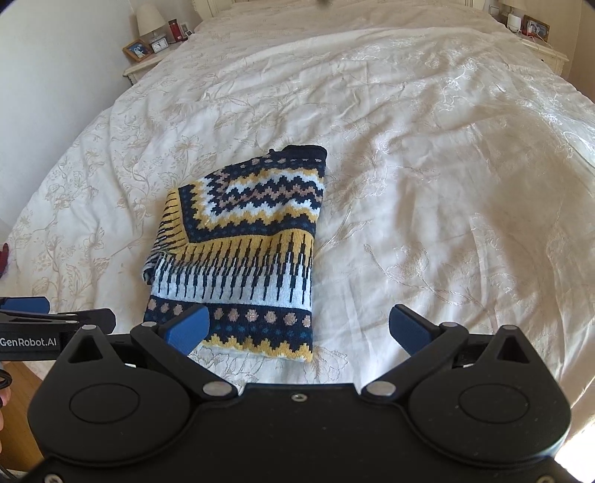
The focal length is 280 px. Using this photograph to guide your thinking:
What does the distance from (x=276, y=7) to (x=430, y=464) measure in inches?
54.49

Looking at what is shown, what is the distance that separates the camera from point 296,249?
0.910 feet

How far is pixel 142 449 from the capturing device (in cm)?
3.4

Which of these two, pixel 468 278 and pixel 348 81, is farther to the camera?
pixel 348 81

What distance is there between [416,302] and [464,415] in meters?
0.229

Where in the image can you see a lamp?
(148, 22)

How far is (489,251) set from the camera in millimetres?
264

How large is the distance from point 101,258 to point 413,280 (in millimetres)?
429

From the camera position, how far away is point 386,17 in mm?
754

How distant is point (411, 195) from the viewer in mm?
325

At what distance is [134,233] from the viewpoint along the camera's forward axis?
0.362 meters

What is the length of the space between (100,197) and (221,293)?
1.205 feet

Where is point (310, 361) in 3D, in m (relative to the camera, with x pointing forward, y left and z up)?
(0.241, -0.009, -0.108)

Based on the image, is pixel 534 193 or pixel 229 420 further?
pixel 534 193

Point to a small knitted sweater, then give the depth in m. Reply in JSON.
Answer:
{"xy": [245, 252], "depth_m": 0.289}

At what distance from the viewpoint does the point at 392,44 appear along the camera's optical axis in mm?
594

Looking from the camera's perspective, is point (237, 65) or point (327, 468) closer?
point (327, 468)

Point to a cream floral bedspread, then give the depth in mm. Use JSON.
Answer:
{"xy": [446, 185], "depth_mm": 323}

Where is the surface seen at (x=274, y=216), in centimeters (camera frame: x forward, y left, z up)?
(30.4, 2.9, 3.1)

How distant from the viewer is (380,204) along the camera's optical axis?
32.6cm
